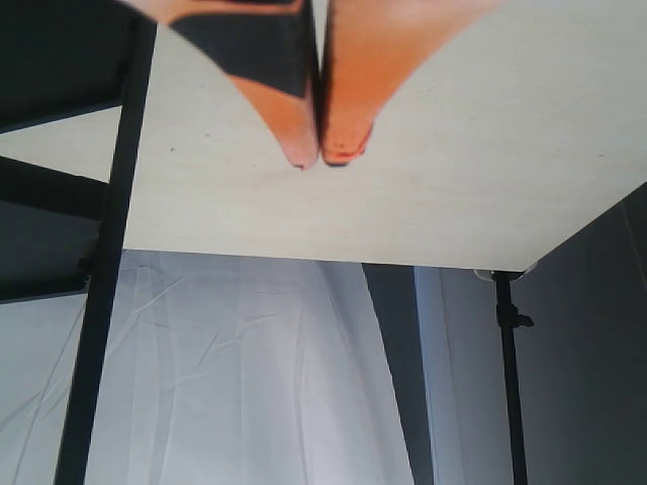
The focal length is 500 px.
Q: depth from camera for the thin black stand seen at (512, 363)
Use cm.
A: 79.5 centimeters
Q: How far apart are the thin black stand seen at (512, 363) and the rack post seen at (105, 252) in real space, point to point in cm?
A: 70.3 centimeters
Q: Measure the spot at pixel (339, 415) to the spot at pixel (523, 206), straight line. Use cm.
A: 45.7 centimeters
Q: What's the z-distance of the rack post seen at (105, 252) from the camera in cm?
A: 24.3 centimeters
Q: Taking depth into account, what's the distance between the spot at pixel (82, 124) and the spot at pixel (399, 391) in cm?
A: 71.0 centimeters
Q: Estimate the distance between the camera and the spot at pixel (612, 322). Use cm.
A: 116.0 centimeters
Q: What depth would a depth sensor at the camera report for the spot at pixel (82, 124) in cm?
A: 45.8 centimeters
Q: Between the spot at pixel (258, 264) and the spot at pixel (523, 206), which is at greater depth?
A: the spot at pixel (258, 264)
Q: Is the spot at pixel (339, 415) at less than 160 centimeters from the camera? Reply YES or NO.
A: YES
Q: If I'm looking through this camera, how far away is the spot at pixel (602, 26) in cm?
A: 36.7 centimeters
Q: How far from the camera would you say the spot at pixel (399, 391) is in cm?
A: 94.5 centimeters
